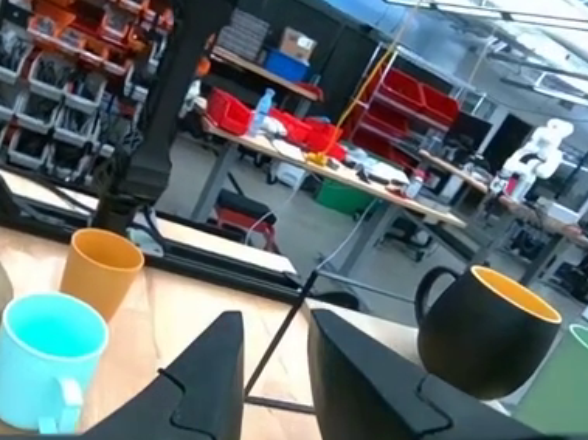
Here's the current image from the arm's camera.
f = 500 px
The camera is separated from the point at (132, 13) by 203.5 cm.
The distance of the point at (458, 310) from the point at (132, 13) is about 199.9 cm.
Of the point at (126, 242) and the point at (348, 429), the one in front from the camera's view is the point at (348, 429).
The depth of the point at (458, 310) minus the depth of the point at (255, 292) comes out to -32.4 cm.
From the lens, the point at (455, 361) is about 47.1 cm away.
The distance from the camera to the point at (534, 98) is 559.3 cm.
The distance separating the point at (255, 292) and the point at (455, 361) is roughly 39.1 cm.
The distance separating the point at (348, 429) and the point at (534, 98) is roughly 616.8 cm.
